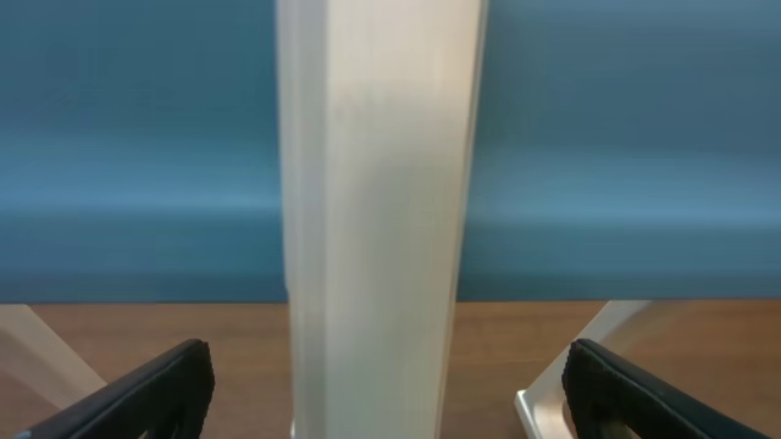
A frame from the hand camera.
L/R of the stand at x=635, y=159 w.r.t. gripper: right
the stand at x=635, y=159 vertical offset from gripper line, end-effector frame: 0.043 m up
measured depth of the stand at x=635, y=159: 0.094 m
